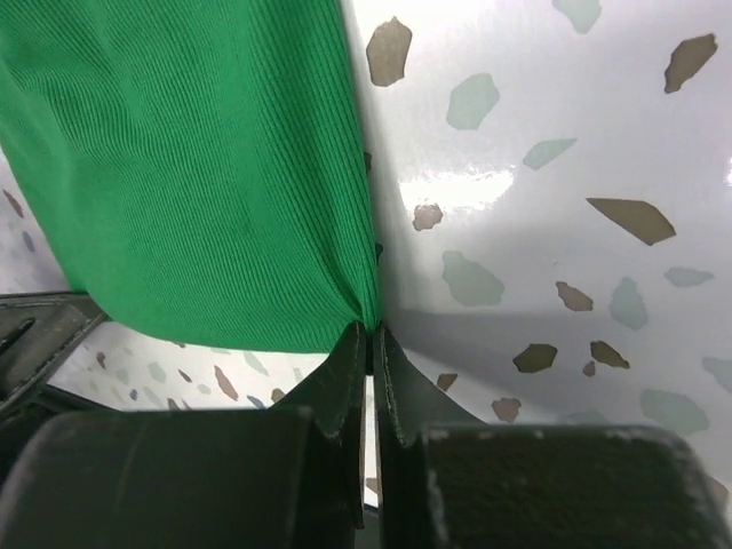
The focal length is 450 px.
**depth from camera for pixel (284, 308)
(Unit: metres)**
0.156 m

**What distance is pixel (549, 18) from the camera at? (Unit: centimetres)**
9.0 cm

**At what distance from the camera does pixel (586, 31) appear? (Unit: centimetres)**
8.8 cm

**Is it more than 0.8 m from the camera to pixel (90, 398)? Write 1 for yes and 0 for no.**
0

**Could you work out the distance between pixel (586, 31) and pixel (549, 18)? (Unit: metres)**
0.008 m

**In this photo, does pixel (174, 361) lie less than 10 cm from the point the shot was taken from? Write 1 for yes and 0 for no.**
0

